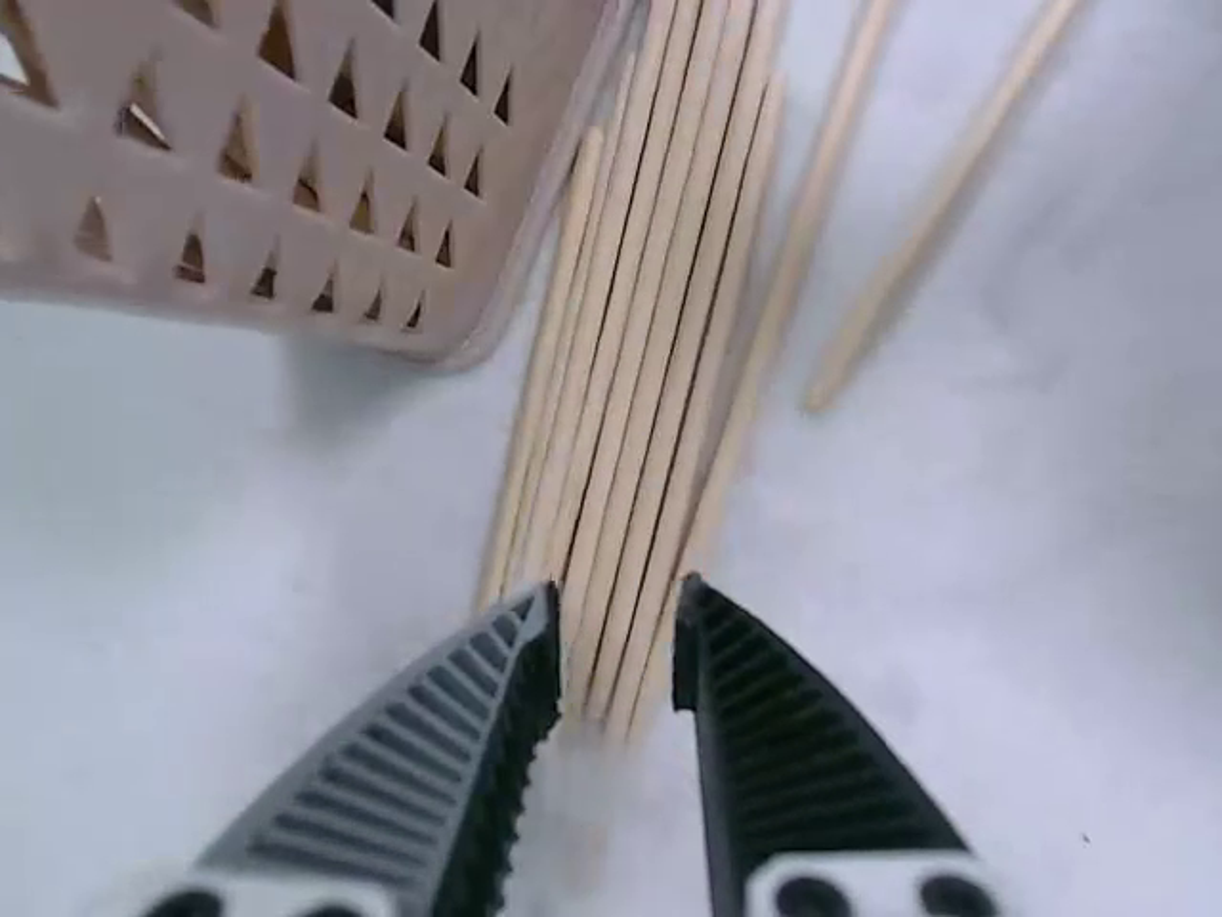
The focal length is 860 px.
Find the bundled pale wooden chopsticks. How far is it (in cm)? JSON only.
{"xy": [640, 383], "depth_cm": 19.4}
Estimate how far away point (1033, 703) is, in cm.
17.9
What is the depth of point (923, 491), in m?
0.181
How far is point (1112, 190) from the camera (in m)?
0.170
